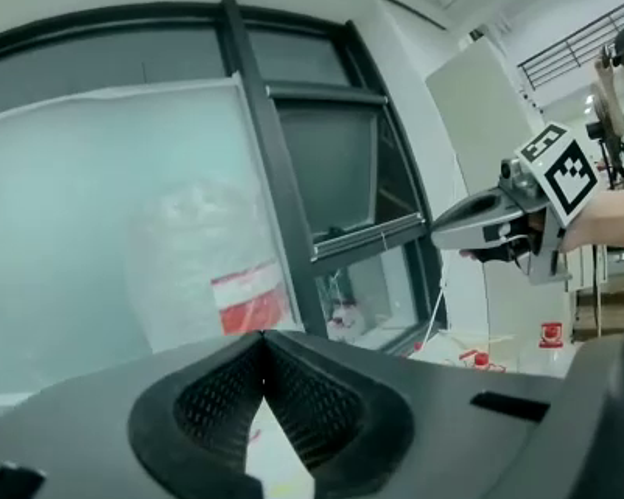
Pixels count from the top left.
> I need to know if the spot at pixel (447, 87) is closer than 400 millimetres to the camera. Reply YES or NO.
NO
> Find the distance between the spot at pixel (347, 255) and the camera. Give it in mm. Leave out the unit.
1096
> Along the viewing direction, how far away is the spot at pixel (422, 288) in mm? Leave out the unit.
1557
> Range to the spot at pixel (366, 150) in mm? Leave out the unit.
1457
> Please report the distance between the lens and the spot at pixel (213, 28). Give it in mm. Leave out the unit.
929
> Estimate how far from the lens the spot at pixel (217, 115) is. Give it in mm. Leave out the unit.
882
